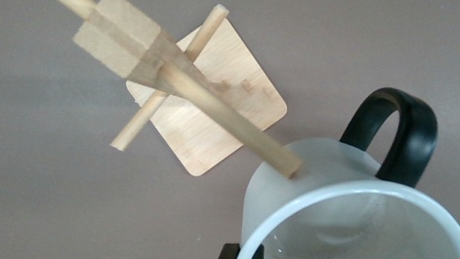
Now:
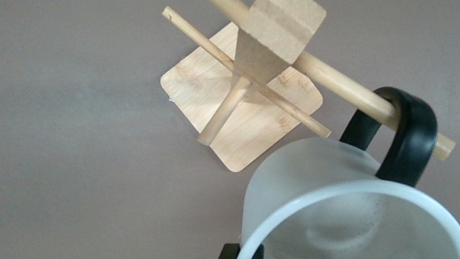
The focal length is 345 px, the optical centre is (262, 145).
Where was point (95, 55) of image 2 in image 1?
[65, 54]
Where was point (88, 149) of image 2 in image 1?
[55, 145]
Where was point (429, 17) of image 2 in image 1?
[405, 29]
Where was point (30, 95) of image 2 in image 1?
[2, 90]
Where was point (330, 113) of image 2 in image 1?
[296, 122]
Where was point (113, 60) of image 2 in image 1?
[82, 60]
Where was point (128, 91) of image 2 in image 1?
[95, 91]
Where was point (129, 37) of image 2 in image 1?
hidden
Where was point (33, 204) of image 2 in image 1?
[1, 194]
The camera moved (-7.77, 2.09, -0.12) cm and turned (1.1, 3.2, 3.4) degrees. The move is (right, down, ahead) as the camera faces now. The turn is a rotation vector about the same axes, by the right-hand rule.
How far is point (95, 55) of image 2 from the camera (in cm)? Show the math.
Match in image 1: (65, 54)
Lens distortion: small
Without the rotation = (65, 54) rotated by (-1.1, -3.2, -3.4) degrees = (34, 71)
Parallax in x = 34 − 95 = -61 px
Pixels from centre = 34 − 262 = -228 px
Depth = (focal length × move right − pixels from centre × move ahead) / parallax = (345 × (-7.77) − (-228) × (-0.12)) / (-61) = (-2680.65 − 27.36) / (-61) = -2708.01 / (-61) = 44.4 cm
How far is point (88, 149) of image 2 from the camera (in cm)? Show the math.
Match in image 1: (55, 145)
Lens distortion: small
Without the rotation = (55, 145) rotated by (-1.1, -3.2, -3.4) degrees = (28, 165)
Parallax in x = 28 − 88 = -60 px
Pixels from centre = 28 − 262 = -234 px
Depth = (focal length × move right − pixels from centre × move ahead) / parallax = (345 × (-7.77) − (-234) × (-0.12)) / (-60) = (-2680.65 − 28.08) / (-60) = -2708.73 / (-60) = 45.1 cm
